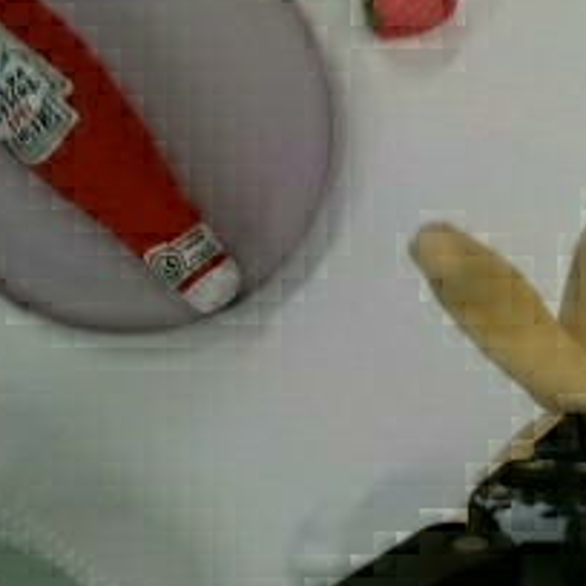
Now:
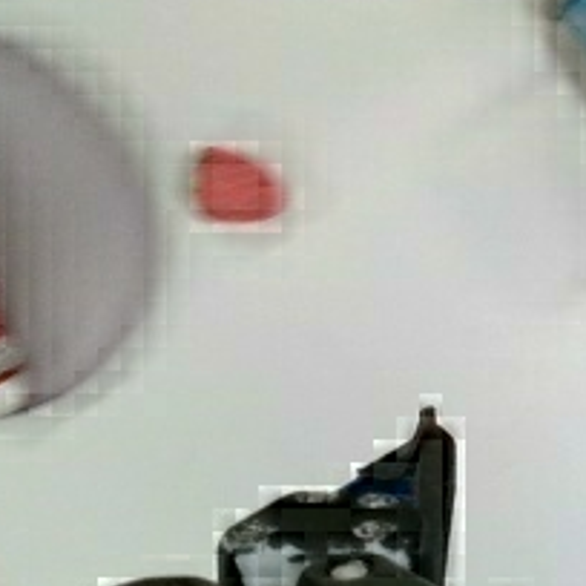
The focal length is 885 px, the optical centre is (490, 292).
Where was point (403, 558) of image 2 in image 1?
on the gripper
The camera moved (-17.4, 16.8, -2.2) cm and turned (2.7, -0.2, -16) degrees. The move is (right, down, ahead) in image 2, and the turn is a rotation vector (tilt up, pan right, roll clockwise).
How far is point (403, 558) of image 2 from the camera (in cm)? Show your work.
In image 1: it moves with the camera, so can't triangulate
Estimated depth ≈ 11.1 cm
